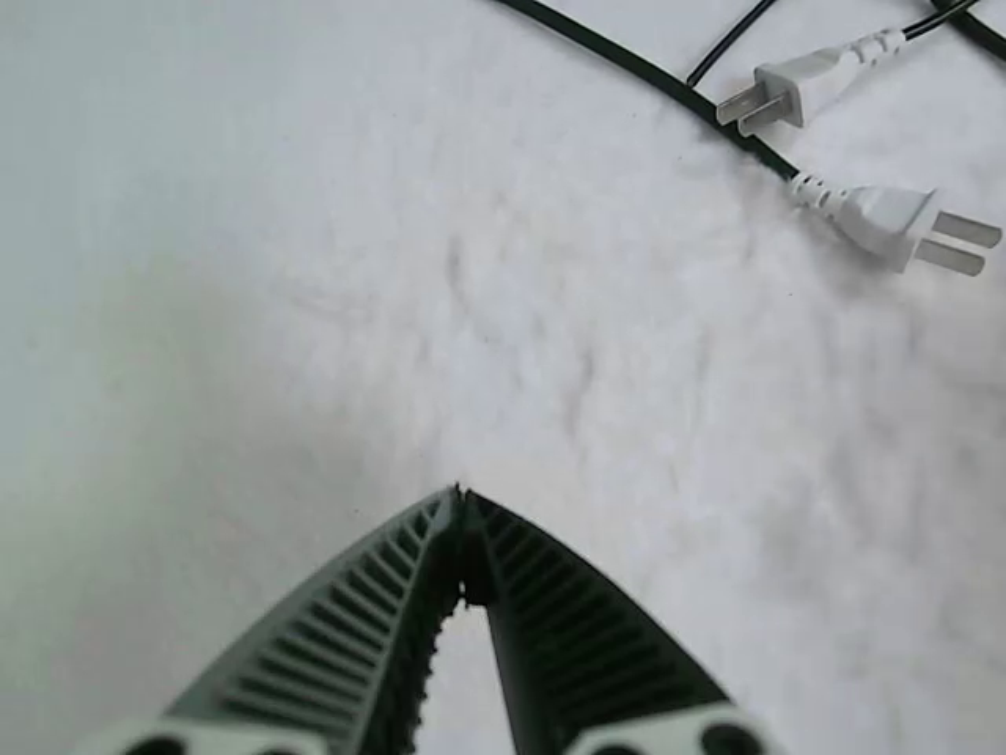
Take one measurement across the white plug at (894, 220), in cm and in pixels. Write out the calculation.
Actual size: about 1.9 cm
Opposite edges: (889, 265), (899, 189)
Apparent size = sqrt((899 - 889)^2 + (265 - 189)^2) = 77 px
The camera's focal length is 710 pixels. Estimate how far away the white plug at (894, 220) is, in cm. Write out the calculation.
Depth = focal length * actual size / apparent size = 710 * 1.9 / 77 = 17.5 cm
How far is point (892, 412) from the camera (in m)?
0.167
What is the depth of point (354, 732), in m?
0.077
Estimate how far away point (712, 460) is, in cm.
17.0
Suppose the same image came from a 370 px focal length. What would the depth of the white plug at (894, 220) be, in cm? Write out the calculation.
Depth = focal length * actual size / apparent size = 370 * 1.9 / 77 = 9.1 cm
